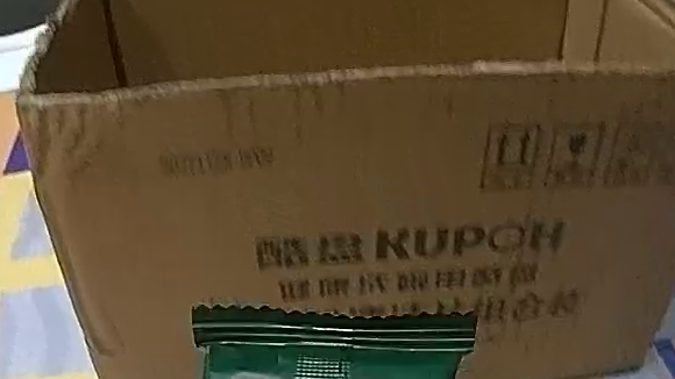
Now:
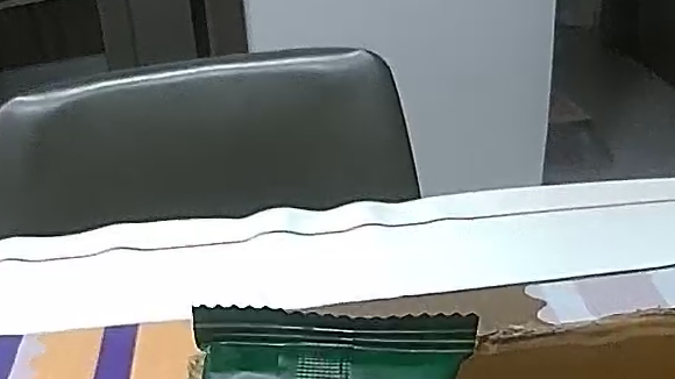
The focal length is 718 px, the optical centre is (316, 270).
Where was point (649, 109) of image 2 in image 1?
hidden
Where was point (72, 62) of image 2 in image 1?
out of view
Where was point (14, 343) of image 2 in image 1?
out of view
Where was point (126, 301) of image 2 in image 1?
hidden
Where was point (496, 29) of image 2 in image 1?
out of view
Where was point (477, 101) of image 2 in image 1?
out of view
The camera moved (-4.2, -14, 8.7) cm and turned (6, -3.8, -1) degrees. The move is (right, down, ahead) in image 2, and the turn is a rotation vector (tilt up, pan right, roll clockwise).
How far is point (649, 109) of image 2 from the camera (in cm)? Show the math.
Same point in image 1: hidden, so can't triangulate
Depth ≈ 253.0 cm
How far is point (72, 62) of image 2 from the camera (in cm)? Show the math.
Same point in image 1: out of view, so can't triangulate
Depth ≈ 311.7 cm
